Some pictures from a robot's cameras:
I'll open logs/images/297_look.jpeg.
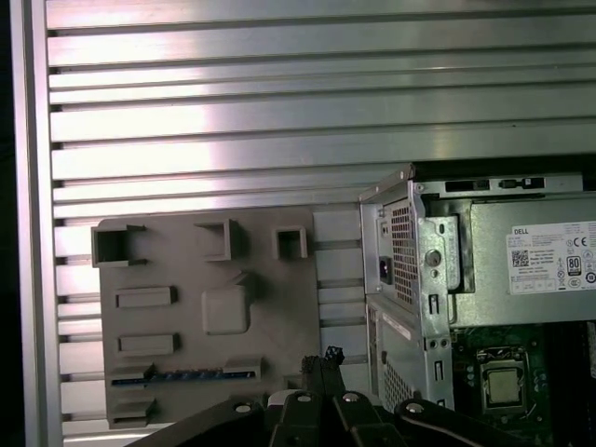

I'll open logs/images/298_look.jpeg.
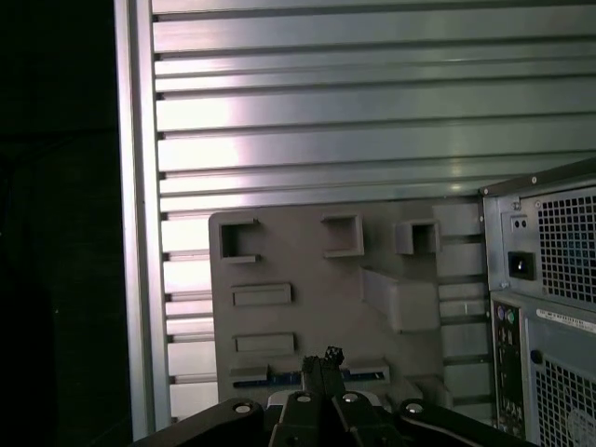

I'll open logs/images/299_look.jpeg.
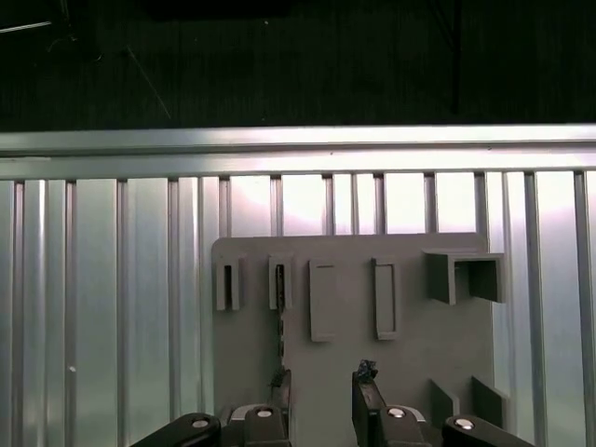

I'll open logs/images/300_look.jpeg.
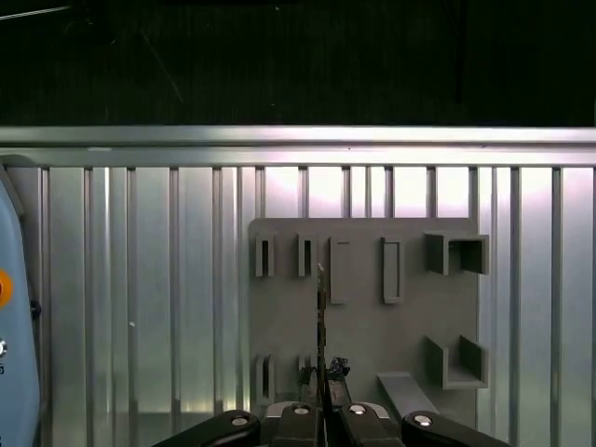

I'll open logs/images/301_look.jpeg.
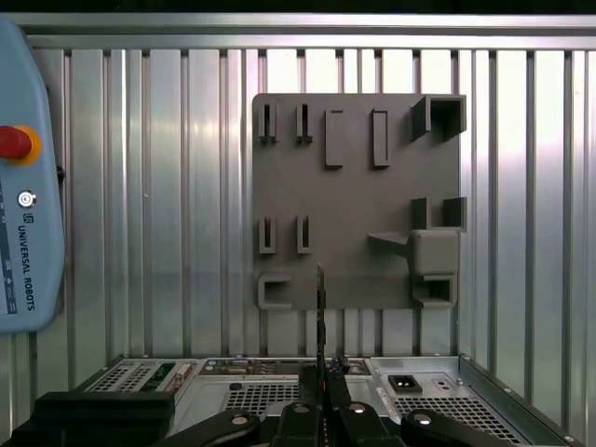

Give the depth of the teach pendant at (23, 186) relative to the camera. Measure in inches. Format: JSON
{"result_in": 13.2}
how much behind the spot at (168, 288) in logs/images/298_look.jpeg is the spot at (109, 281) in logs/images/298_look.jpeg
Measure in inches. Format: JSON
{"result_in": 31.3}
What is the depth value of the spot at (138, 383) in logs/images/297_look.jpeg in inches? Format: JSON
{"result_in": 13.6}
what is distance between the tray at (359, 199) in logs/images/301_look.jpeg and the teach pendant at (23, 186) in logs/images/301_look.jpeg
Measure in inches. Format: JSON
{"result_in": 12.5}
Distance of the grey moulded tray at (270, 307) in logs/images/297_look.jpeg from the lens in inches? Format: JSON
{"result_in": 14.7}
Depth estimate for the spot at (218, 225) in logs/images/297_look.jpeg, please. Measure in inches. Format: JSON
{"result_in": 13.8}
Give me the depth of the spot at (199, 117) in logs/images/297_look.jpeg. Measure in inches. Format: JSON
{"result_in": 15.1}
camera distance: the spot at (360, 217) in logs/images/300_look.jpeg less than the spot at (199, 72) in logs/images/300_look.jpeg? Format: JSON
{"result": true}
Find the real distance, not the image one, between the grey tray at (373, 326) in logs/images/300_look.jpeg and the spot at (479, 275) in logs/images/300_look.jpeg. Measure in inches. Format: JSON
{"result_in": 4.4}
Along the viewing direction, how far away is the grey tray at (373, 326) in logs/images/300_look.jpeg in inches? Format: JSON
{"result_in": 13.2}
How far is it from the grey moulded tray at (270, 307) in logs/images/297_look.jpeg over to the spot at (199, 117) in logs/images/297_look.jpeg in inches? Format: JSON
{"result_in": 8.3}
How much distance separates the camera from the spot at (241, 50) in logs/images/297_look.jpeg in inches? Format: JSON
{"result_in": 15.2}
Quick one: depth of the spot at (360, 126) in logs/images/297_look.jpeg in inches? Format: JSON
{"result_in": 15.2}
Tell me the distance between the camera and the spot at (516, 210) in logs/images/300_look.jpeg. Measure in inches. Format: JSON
{"result_in": 13.5}
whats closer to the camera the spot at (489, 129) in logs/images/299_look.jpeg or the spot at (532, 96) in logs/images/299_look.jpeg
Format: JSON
{"result": "spot at (489, 129) in logs/images/299_look.jpeg"}
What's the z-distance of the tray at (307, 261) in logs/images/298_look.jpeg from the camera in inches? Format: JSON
{"result_in": 13.9}
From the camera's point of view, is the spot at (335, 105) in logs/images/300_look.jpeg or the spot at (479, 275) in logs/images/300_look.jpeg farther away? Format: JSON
{"result": "spot at (335, 105) in logs/images/300_look.jpeg"}
